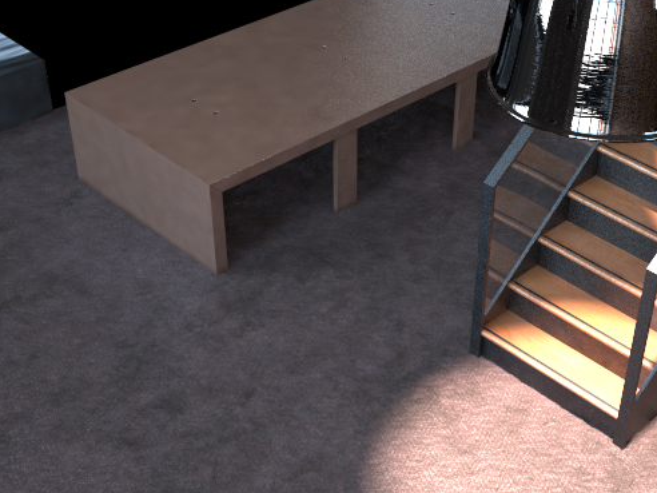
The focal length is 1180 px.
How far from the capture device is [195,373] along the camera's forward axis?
24.1ft

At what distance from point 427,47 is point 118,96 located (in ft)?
7.92

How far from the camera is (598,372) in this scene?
22.9ft

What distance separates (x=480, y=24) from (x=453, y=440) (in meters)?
4.09

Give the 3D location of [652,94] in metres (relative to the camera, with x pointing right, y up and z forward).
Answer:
(0.58, 0.27, 2.09)

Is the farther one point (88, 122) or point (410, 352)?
point (88, 122)

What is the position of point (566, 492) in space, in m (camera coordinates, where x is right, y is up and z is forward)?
(1.33, -1.37, 6.49)

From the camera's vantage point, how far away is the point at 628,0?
201 cm

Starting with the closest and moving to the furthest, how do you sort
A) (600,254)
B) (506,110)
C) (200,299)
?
(506,110) < (600,254) < (200,299)

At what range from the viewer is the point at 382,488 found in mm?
6532

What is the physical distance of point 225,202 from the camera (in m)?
8.88

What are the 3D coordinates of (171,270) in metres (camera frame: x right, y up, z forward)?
(-1.06, -0.17, 8.20)

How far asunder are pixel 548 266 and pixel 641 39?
5467mm

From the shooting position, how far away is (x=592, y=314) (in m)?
7.07

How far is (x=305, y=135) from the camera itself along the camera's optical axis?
821 cm

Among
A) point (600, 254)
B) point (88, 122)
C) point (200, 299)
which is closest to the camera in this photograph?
point (600, 254)

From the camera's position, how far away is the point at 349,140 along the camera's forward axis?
8497 millimetres

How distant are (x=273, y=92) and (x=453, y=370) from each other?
262cm

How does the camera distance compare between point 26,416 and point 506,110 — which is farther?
point 26,416

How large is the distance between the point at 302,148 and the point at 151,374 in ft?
6.27

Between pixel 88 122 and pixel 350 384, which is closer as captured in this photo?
pixel 350 384

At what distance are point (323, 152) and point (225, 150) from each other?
59.9 inches

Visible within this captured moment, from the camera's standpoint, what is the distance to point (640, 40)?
2038 mm
